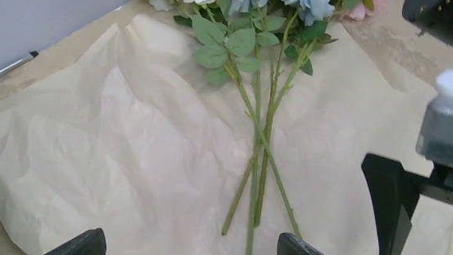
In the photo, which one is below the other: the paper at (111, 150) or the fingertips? the fingertips
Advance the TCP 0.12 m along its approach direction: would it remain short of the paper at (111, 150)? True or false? true
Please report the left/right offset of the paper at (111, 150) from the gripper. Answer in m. 0.100 m left
